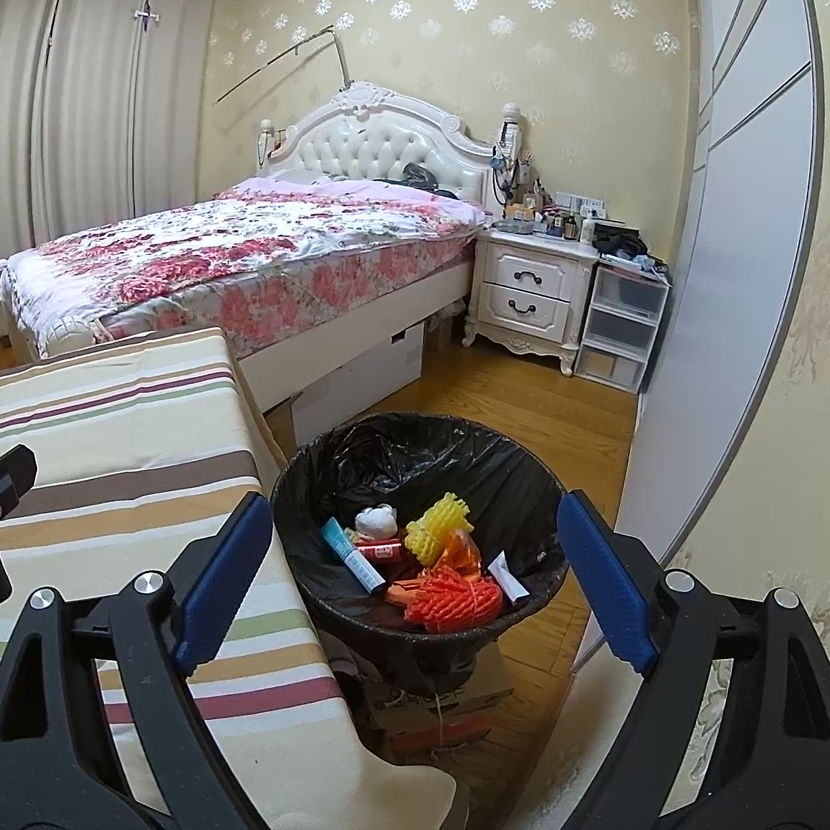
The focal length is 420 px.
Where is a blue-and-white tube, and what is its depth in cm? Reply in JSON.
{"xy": [351, 557], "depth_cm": 37.5}
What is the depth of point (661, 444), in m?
0.826
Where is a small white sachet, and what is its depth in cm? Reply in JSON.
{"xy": [506, 577], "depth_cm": 34.3}
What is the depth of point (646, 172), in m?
1.616
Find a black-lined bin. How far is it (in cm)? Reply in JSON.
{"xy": [415, 491], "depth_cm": 44.2}
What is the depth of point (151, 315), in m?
0.653
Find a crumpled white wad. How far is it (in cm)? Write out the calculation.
Pixel: (375, 520)
Edge pixels: (355, 526), (396, 520)
Apparent span = √((396 − 355)² + (526 − 520)²) = 41 px
Real span ≈ 4.4 cm
Distance = focal length × real span / apparent span = 420 × 4.4 / 41 = 45.1 cm
